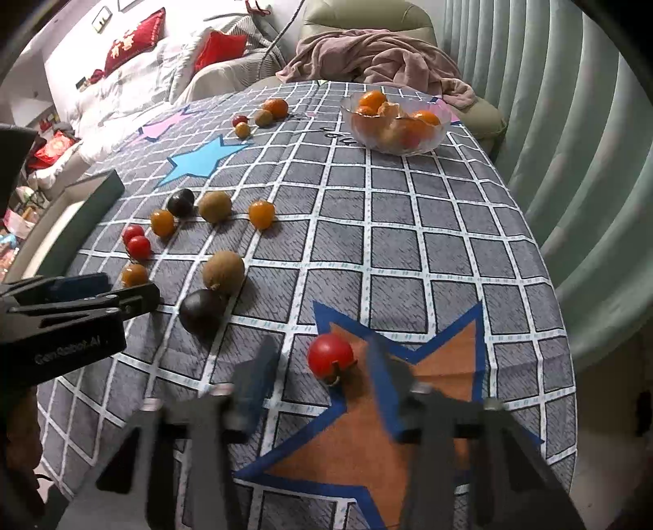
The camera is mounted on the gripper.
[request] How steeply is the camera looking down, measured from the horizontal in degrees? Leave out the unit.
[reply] 53
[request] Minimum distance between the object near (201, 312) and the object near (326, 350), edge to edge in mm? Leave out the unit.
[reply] 51
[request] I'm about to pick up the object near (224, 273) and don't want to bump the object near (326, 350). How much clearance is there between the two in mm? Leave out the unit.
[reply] 57
